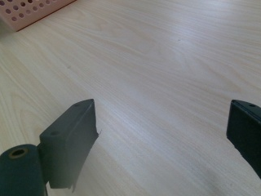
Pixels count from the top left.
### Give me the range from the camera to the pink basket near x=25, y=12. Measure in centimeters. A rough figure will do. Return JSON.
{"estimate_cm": 37}

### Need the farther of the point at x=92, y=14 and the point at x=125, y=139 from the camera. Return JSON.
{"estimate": "point at x=92, y=14"}

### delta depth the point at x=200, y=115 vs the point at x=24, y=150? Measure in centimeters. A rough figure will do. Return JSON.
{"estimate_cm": 10}

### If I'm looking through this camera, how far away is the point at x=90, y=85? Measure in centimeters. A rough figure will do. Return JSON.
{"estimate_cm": 23}

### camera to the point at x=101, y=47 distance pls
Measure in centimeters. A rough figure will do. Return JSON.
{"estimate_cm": 28}

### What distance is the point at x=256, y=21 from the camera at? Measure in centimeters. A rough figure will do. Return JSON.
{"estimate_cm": 23}

